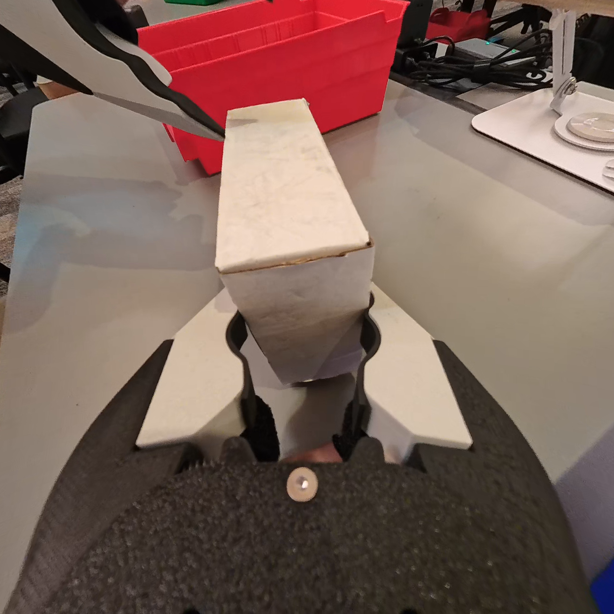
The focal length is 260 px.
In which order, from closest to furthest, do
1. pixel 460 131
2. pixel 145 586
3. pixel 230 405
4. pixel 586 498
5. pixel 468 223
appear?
pixel 145 586, pixel 230 405, pixel 586 498, pixel 468 223, pixel 460 131

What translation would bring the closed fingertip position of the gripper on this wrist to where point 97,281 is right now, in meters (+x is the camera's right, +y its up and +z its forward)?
(-0.198, 0.009, 0.093)

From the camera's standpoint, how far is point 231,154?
0.13m

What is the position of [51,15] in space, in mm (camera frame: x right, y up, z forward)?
(-110, 125, 111)

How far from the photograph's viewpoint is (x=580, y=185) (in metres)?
0.26

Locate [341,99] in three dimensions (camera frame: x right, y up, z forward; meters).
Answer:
(0.043, 0.263, 0.327)

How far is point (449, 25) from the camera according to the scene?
1825mm

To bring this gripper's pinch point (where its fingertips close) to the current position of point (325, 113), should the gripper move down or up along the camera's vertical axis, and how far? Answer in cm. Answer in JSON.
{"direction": "up", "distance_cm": 23.4}

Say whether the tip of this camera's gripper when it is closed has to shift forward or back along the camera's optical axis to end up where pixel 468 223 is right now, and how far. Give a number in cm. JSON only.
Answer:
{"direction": "forward", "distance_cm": 8.9}

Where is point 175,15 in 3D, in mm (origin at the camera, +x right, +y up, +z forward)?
(-405, 899, 795)

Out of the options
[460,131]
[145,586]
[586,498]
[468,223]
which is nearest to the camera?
[145,586]

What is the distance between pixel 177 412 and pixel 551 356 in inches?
8.73

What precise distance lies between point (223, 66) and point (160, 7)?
1064mm

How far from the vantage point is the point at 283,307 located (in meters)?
0.10

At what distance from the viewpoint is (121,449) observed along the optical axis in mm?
59

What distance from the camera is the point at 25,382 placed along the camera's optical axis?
196 millimetres

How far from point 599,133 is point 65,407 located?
0.56 meters

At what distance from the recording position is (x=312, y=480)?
5.1 centimetres

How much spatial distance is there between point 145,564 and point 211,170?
35.9 cm

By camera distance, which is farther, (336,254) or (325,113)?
(325,113)

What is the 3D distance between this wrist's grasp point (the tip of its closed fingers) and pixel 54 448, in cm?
19.7

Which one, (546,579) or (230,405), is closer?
(546,579)

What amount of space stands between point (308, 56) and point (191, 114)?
0.729 feet

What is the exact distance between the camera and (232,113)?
16.2 cm

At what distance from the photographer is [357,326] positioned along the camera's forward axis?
0.389 feet
